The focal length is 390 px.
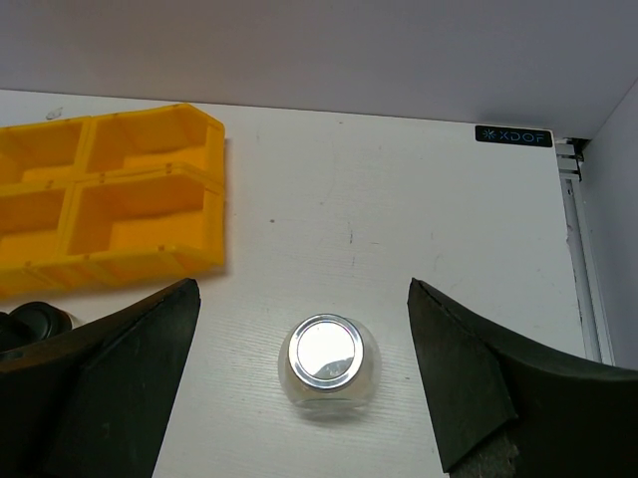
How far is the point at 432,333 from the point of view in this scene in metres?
0.118

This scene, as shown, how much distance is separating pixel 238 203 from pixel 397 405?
339mm

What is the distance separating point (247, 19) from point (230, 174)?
0.214 m

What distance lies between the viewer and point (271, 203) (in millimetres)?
558

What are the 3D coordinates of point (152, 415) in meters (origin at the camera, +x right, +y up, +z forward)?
(-0.047, -0.048, 0.109)

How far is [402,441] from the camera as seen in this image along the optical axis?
1.307 feet

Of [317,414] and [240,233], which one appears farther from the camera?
[240,233]

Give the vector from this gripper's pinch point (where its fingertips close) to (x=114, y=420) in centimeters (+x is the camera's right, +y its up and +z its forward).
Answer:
(-4.1, -2.4, -6.1)

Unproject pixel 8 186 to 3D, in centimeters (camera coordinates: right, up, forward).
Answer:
(-40.6, 7.6, 50.3)

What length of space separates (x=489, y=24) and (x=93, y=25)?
560 mm

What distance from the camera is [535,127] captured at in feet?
1.941

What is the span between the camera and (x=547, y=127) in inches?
23.19

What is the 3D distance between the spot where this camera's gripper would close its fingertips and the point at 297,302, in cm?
33.9

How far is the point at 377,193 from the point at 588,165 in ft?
1.071

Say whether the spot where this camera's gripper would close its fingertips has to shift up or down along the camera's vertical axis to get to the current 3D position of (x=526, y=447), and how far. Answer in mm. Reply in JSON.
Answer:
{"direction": "down", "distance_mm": 19}

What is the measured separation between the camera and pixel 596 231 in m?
0.525

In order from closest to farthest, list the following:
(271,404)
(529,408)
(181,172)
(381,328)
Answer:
(529,408) → (271,404) → (381,328) → (181,172)

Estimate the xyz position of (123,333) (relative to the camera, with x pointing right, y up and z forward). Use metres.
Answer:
(-0.047, -0.021, 0.093)

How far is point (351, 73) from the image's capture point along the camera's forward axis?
570 mm

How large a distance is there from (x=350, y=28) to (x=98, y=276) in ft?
1.490

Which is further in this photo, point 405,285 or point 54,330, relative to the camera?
point 405,285

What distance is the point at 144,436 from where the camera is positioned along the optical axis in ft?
0.342

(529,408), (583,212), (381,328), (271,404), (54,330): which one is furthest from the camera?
(583,212)

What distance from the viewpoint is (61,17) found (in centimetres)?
57.5

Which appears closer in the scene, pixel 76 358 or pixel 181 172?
pixel 76 358

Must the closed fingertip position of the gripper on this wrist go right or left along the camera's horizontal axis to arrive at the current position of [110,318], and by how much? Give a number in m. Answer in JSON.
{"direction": "left", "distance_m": 0.048}

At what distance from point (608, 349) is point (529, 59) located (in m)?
0.372
